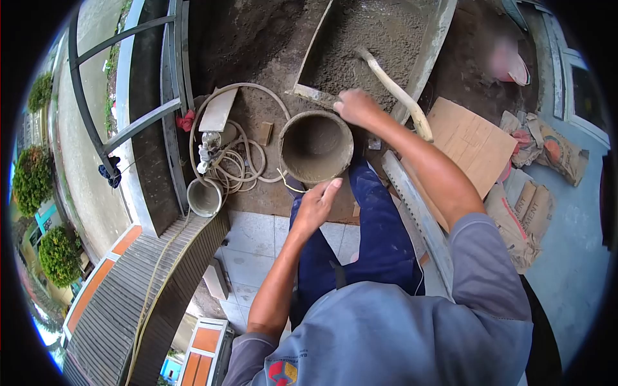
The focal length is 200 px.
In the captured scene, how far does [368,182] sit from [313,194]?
42.6 centimetres

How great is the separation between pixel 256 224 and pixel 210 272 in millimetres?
771

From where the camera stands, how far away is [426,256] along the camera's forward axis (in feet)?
2.695

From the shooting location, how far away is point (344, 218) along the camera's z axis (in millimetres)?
1327

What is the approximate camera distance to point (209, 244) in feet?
3.697

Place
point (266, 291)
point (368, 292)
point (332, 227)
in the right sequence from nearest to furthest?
point (368, 292)
point (266, 291)
point (332, 227)

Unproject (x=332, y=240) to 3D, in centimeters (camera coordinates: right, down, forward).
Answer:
(13.2, 28.9, 142.2)

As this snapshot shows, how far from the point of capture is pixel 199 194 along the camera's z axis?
118.9cm

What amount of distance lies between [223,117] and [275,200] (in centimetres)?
62.8

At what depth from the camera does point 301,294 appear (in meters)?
0.508

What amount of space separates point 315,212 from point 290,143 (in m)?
0.574

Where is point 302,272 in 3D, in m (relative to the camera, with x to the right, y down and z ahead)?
(-0.034, 0.215, 0.570)

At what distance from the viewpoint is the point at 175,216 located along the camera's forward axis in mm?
1050

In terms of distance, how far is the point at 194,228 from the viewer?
102.0 cm

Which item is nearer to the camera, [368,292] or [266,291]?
[368,292]

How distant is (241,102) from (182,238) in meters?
0.846

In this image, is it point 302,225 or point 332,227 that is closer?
point 302,225

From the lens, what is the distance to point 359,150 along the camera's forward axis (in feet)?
3.305

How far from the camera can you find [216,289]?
5.564ft

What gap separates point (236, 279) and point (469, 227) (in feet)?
6.717

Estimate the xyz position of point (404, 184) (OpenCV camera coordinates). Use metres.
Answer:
(0.445, -0.078, 0.909)

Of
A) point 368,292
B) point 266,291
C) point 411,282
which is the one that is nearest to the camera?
point 368,292
